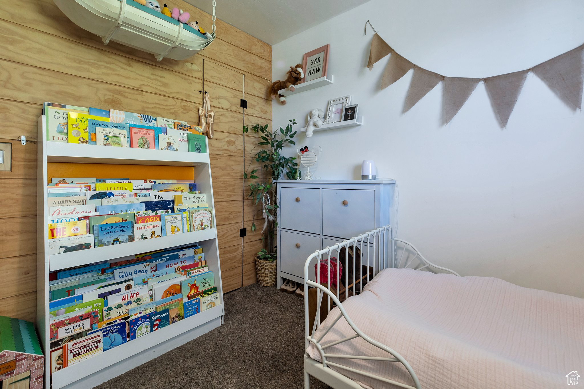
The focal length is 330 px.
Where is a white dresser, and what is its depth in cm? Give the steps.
Pixel: (326, 217)
Edges: (278, 241), (395, 182)
Size in pixels = √((395 - 278)² + (241 - 182)²) = 131 px
Actual size ≈ 107.3 cm
Distance from the camera = focal length × actual size / size in pixels = 330 × 107.3 / 131 = 270.3 cm
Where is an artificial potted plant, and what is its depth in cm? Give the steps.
Pixel: (268, 192)
Edges: (264, 285), (267, 124)
Size in pixels = √((267 - 264)² + (285 - 124)²) = 161 px
Actual size ≈ 155.7 cm
Distance from the camera = focal length × actual size / size in pixels = 330 × 155.7 / 161 = 319.1 cm
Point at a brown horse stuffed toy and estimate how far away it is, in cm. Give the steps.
Pixel: (287, 83)
Edges: (271, 98), (301, 63)
Size in pixels = √((301 - 271)² + (98 - 63)²) = 46 px
Actual size ≈ 42.3 cm
Distance from the camera = focal length × actual size / size in pixels = 330 × 42.3 / 46 = 303.5 cm
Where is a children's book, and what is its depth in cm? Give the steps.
Pixel: (107, 290)
Edges: (83, 297), (133, 283)
Size in pixels = √((133 - 83)² + (297 - 283)²) = 52 px
Actual size ≈ 30.9 cm
Distance from the camera = focal length × actual size / size in pixels = 330 × 30.9 / 52 = 196.1 cm
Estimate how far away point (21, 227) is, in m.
1.93
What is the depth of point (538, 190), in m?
1.98
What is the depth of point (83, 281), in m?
1.94
